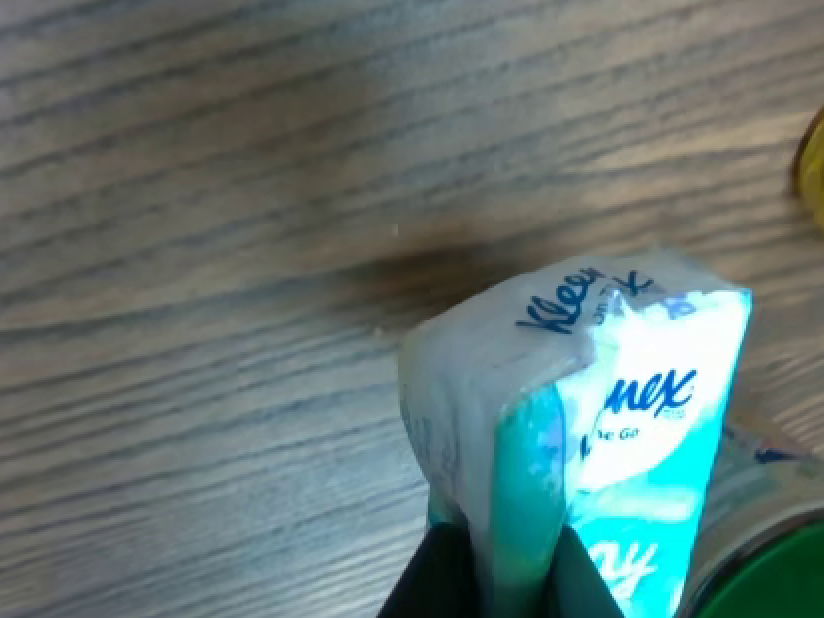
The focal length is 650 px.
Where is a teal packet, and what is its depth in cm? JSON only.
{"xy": [567, 375], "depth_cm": 7.4}
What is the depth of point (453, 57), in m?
0.137
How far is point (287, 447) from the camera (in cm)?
16.0
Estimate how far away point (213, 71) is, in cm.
12.5
